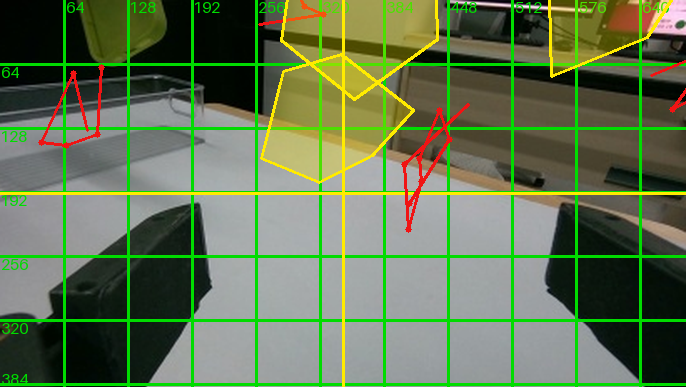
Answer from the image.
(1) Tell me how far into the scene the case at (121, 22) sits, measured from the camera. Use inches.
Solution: 12.9 in
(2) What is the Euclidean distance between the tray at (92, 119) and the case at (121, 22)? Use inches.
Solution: 4.0 in
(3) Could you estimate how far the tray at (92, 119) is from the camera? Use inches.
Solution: 14.2 in
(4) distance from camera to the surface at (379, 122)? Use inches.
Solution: 62.7 in
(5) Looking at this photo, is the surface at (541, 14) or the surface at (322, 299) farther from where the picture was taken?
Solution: The surface at (541, 14)
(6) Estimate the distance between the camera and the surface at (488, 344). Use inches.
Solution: 8.5 in
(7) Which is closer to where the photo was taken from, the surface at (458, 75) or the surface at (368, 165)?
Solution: The surface at (368, 165)
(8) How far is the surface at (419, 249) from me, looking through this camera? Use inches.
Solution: 11.9 in
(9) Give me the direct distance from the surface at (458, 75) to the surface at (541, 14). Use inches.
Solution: 19.8 in
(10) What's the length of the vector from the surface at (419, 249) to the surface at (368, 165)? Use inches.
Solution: 7.2 in
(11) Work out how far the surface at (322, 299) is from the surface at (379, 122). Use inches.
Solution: 55.8 in
